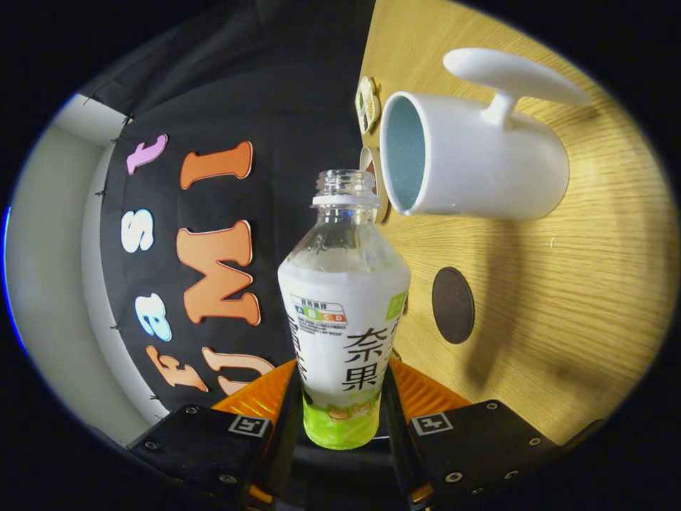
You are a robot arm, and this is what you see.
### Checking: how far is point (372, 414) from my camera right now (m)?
0.111 m

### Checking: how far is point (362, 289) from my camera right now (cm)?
7.9 cm

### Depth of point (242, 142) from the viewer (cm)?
57.7 cm

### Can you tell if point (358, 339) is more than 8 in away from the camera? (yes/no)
no

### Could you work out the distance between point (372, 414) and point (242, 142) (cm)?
75.7 cm

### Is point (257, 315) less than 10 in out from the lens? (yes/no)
no

